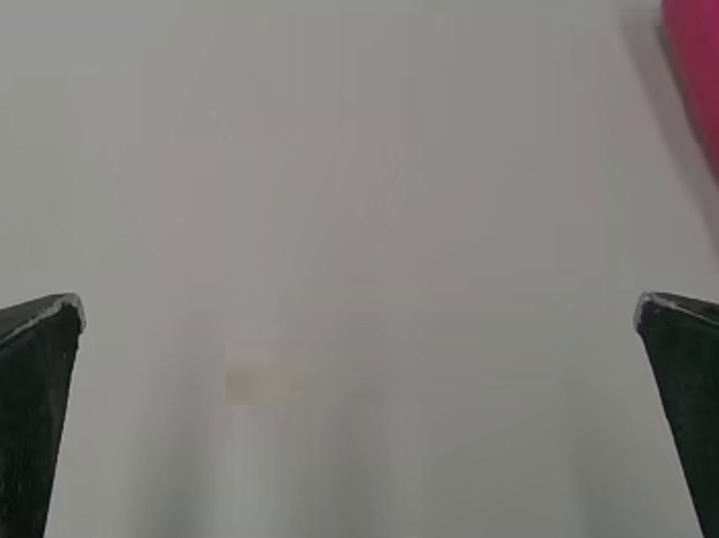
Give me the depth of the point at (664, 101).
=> I'd estimate 0.209 meters.
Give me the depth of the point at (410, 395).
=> I'd estimate 0.163 meters.
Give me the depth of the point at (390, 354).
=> I'd estimate 0.166 meters.
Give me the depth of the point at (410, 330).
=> I'd estimate 0.169 meters.
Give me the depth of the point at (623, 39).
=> I'd estimate 0.219 meters.
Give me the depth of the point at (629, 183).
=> I'd estimate 0.194 meters.
